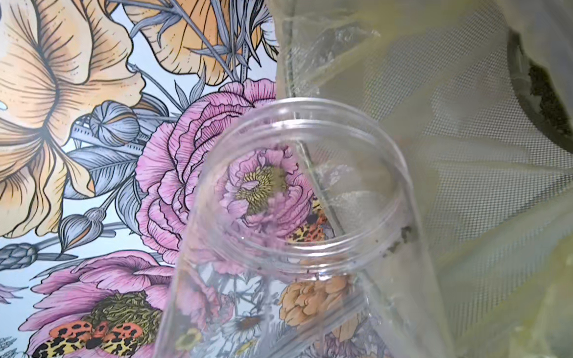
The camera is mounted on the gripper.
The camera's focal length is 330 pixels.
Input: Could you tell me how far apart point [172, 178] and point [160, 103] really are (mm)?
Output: Around 100 millimetres.
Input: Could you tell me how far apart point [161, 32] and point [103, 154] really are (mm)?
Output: Around 150 millimetres.
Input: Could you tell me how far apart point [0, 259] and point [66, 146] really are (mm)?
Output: Around 166 millimetres.
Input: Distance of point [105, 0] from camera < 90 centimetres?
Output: yes
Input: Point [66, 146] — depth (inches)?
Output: I'd say 15.4 inches.
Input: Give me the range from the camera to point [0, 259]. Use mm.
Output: Close to 419 millimetres.
